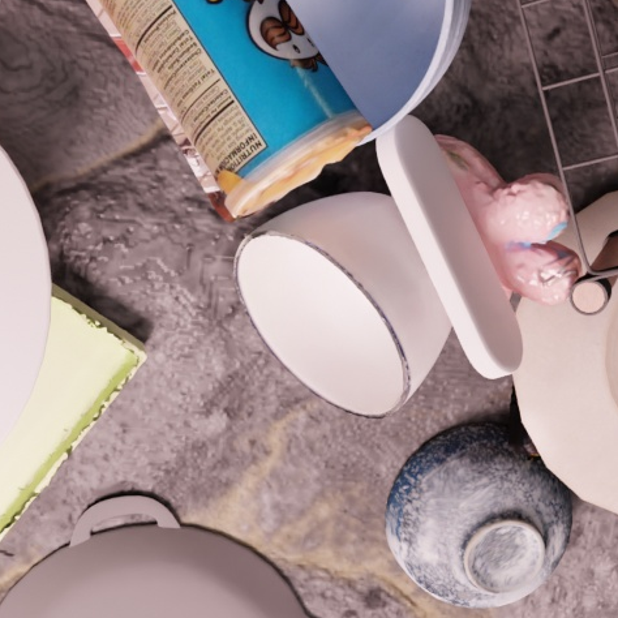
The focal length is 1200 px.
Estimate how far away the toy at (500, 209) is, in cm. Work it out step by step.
Opposite edges: (467, 143), (541, 304)
True span: about 9.2 cm
Apparent span = sqrt((541 - 467)^2 + (304 - 143)^2) = 177 px
Distance = focal length * true span / apparent span = 1200 * 9.2 / 177 = 62.4 cm
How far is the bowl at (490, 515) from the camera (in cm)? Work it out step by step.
Opposite edges: (385, 512), (573, 512)
True span: about 10.9 cm
Apparent span = 573 - 385 = 188 px
Distance = focal length * true span / apparent span = 1200 * 10.9 / 188 = 69.6 cm
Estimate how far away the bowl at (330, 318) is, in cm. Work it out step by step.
Opposite edges: (297, 207), (392, 412)
True span: about 11.6 cm
Apparent span = sqrt((392 - 297)^2 + (412 - 207)^2) = 226 px
Distance = focal length * true span / apparent span = 1200 * 11.6 / 226 = 61.6 cm
